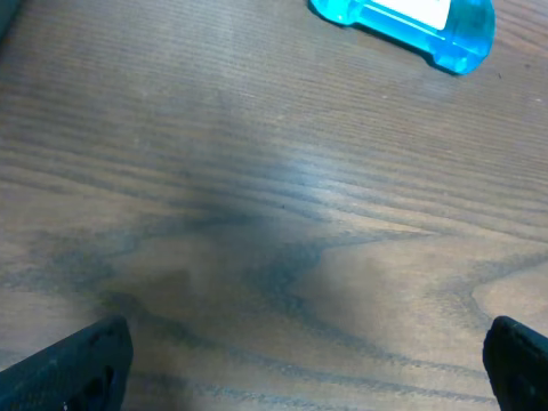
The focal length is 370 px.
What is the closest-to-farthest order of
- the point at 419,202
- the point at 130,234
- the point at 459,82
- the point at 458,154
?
the point at 130,234, the point at 419,202, the point at 458,154, the point at 459,82

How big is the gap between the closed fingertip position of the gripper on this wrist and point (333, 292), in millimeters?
99

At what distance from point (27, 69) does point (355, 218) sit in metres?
0.19

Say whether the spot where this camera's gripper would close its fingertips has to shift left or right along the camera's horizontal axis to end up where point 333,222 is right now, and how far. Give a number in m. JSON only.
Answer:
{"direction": "right", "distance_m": 0.027}

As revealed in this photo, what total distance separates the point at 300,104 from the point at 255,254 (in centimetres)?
9.9

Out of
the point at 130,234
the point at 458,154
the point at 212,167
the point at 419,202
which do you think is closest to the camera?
the point at 130,234

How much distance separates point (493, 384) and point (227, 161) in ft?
0.52

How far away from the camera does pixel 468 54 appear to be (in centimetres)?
24.5

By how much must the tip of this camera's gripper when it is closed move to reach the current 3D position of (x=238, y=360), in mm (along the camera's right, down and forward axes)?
(-23, 37, 75)

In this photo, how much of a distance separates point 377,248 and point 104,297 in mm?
139

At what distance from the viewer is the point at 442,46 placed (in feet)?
0.80

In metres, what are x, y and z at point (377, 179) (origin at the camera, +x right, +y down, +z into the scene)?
(0.063, -0.016, 0.222)

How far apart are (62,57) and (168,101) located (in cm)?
5.9

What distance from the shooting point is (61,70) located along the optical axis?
0.20 m

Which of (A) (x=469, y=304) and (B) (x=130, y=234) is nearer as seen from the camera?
(B) (x=130, y=234)

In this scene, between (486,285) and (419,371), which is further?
(486,285)

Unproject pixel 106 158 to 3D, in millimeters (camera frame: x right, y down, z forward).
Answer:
(-83, -24, 192)

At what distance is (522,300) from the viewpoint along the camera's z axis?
0.21 metres

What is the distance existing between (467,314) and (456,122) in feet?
0.44

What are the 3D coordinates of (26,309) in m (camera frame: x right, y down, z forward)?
(-0.102, 0.043, 0.162)

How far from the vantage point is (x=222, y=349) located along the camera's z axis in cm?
17.1

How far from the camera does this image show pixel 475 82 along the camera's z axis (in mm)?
273

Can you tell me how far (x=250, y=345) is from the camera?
173 millimetres

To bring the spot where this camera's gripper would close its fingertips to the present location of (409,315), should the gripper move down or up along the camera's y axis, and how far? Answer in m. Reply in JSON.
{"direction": "down", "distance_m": 0.026}

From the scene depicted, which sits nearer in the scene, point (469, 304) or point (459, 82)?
point (469, 304)

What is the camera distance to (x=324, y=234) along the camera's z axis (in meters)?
0.20

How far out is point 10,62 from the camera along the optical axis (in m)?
0.20
